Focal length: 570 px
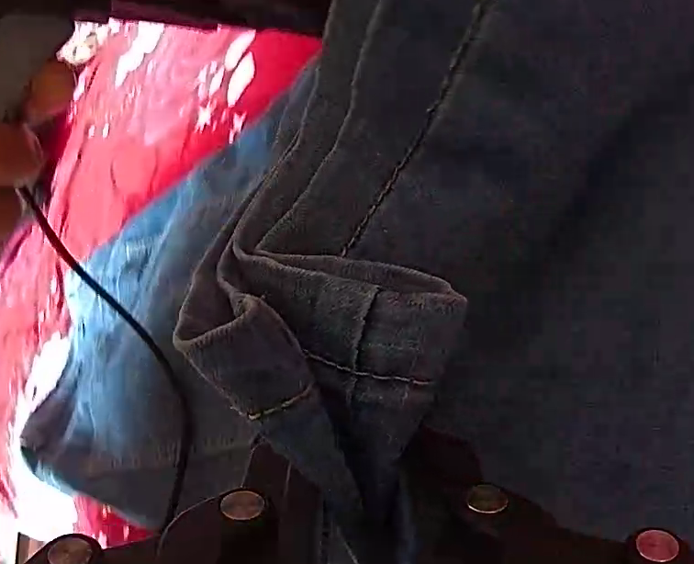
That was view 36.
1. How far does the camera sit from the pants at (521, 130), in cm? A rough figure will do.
12
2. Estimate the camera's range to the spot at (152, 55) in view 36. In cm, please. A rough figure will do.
58
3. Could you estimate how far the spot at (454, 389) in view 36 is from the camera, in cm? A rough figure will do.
15
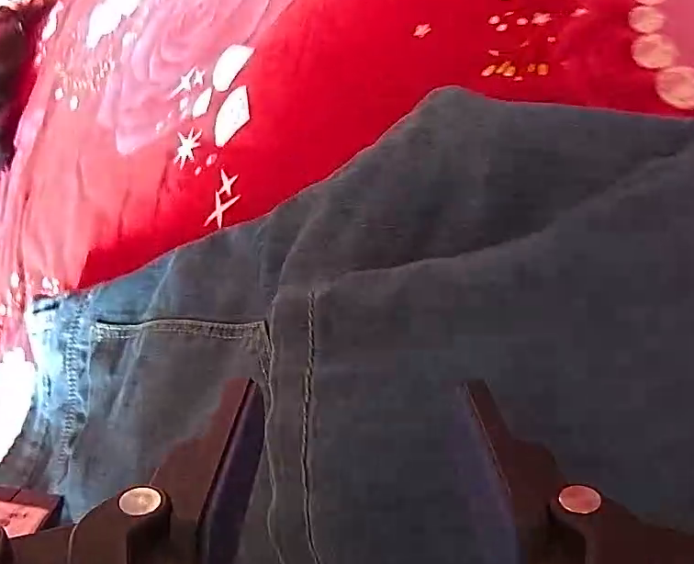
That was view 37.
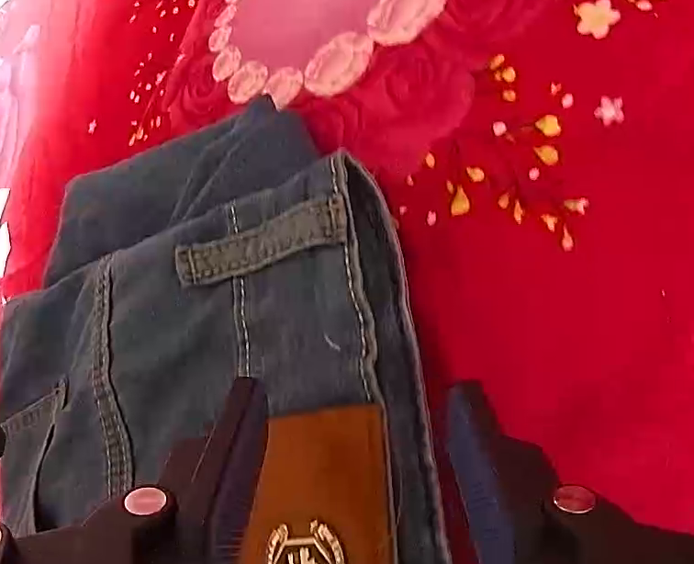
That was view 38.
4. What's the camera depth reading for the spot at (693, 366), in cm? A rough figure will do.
11
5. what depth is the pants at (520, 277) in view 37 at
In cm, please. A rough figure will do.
17
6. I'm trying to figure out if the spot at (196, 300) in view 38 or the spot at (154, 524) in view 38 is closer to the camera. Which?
spot at (154, 524) in view 38
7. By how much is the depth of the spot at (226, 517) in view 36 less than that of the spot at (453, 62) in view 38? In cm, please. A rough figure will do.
8
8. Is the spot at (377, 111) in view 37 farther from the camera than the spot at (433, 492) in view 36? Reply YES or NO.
YES
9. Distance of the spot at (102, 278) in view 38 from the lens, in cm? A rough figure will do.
19
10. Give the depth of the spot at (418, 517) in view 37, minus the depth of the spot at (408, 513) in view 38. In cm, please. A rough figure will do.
4
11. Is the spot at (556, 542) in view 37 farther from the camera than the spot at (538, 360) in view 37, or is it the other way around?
spot at (538, 360) in view 37
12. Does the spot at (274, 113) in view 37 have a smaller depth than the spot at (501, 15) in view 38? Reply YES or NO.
NO
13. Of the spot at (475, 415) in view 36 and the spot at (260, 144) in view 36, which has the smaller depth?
spot at (475, 415) in view 36
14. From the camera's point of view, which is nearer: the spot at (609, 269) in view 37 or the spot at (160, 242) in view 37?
spot at (609, 269) in view 37
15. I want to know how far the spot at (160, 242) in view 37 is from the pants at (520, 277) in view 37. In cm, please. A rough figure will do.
25
